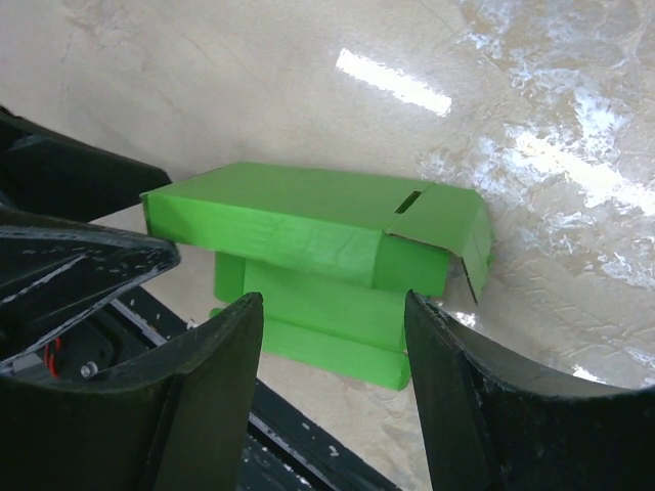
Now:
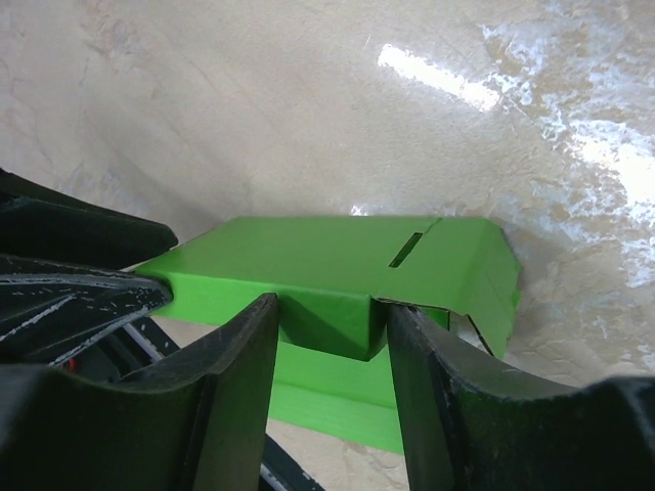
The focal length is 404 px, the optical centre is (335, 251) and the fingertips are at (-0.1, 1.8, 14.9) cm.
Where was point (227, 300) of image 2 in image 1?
[244, 228]
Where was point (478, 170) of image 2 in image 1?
[458, 118]
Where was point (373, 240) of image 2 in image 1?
[377, 191]
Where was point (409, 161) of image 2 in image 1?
[397, 114]
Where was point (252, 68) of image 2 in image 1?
[245, 37]
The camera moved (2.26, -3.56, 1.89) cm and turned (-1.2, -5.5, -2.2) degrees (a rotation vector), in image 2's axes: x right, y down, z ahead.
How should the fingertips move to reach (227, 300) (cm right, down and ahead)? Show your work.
Same point in image 1: (244, 228)
Lens distortion: small
Without the rotation = (244, 228) rotated by (1.2, 5.5, 2.2) degrees = (285, 217)
Parallax in y = 217 - 300 = -83 px
Pixels from centre = 217 - 251 = -34 px
Depth = (focal length * move down - pixels from centre * move ahead) / parallax = (404 * (-3.56) - (-34) * 1.89) / (-83) = (-1438.24 - (-64.26)) / (-83) = -1373.98 / (-83) = 16.6 cm
Right of the camera = (x - centre x) * depth / focal length = (227 - 335) * 16.6 / 404 = -4.4 cm
Down from the camera = (y - centre y) * depth / focal length = (300 - 251) * 16.6 / 404 = 2.0 cm
Offset = (right, down, depth) - fingertips = (-4.4, 2.0, 16.6) - (-0.1, 1.8, 14.9) = (-4.3, 0.2, 1.7) cm
If I closed now, would that point be between the fingertips? maybe
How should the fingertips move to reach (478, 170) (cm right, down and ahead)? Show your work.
Same point in image 1: (458, 118)
Lens distortion: small
Without the rotation = (458, 118) rotated by (1.2, 5.5, 2.2) degrees = (508, 109)
Parallax in y = 109 - 170 = -61 px
Pixels from centre = 109 - 251 = -142 px
Depth = (focal length * move down - pixels from centre * move ahead) / parallax = (404 * (-3.56) - (-142) * 1.89) / (-61) = (-1438.24 - (-268.38)) / (-61) = -1169.86 / (-61) = 19.2 cm
Right of the camera = (x - centre x) * depth / focal length = (478 - 335) * 19.2 / 404 = 6.8 cm
Down from the camera = (y - centre y) * depth / focal length = (170 - 251) * 19.2 / 404 = -3.8 cm
Offset = (right, down, depth) - fingertips = (6.8, -3.8, 19.2) - (-0.1, 1.8, 14.9) = (6.9, -5.6, 4.3) cm
If I closed now, would that point be between the fingertips? no
